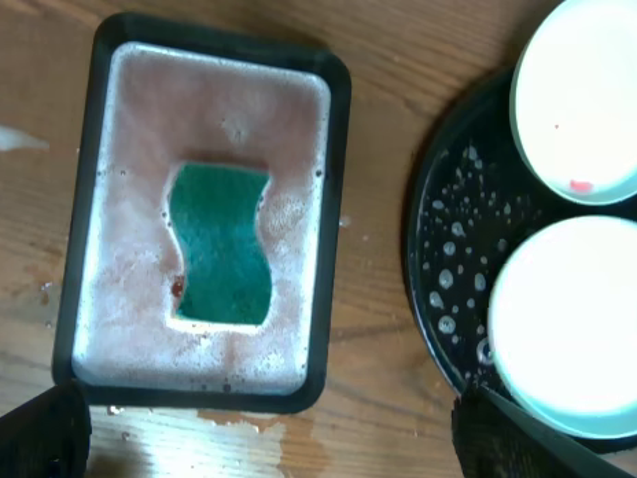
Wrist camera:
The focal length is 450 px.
[request] To get my fingers lined up with the green sponge at (216, 199), which way and how far do I move sideways?
[reply] With respect to the gripper tips, the lateral displacement of the green sponge at (216, 199) is 4.2 cm to the left.
